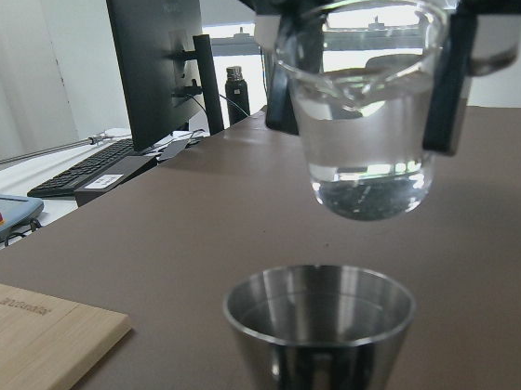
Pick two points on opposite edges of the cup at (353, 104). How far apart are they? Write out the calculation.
Actual size ≈ 4.0 cm
Endpoints: (292, 99), (427, 112)
Size in the image = √((427 - 292)² + (112 - 99)²) = 136 px
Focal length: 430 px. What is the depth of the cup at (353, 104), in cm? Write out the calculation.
Depth = focal length × actual size / size in the image = 430 × 4.0 / 136 = 12.6 cm
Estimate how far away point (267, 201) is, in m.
0.699
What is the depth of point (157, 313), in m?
0.456
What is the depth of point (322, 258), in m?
0.530
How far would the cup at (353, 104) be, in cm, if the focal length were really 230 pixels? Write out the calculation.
Depth = focal length × actual size / size in the image = 230 × 4.0 / 136 = 6.8 cm
